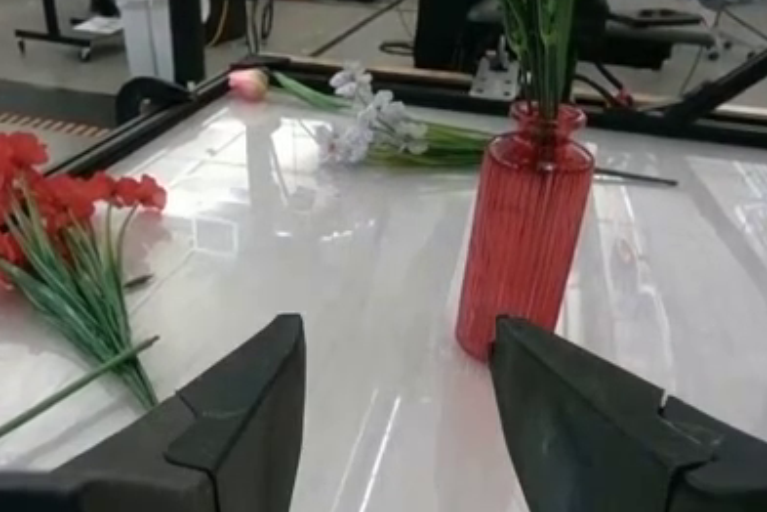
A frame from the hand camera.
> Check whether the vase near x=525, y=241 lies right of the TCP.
Yes.
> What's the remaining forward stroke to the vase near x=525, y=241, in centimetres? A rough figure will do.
20
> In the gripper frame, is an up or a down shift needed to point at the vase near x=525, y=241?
down
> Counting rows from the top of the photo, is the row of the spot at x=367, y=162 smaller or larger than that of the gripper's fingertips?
Smaller.
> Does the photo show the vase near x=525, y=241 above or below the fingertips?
Above.
